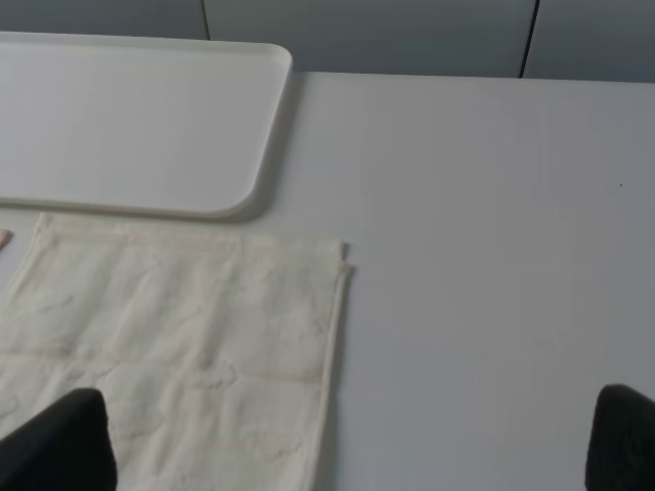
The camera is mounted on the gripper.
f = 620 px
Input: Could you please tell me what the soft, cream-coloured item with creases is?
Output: It is a piece of cloth laid out on the table.
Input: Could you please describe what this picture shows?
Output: A white tabletop holds a shallow white tray and a cream cloth, with grey panels behind and the dark tips of a gripper at the lower corners.
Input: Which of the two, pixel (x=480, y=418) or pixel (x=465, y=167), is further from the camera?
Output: pixel (x=465, y=167)
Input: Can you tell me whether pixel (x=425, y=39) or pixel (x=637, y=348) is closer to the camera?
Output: pixel (x=637, y=348)
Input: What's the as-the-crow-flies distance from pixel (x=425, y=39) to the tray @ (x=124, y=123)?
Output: 34.3 cm
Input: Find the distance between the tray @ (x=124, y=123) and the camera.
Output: 59.2 cm
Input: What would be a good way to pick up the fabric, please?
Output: Pinch a corner and lift gently.
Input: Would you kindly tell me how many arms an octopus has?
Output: An octopus has eight arms.
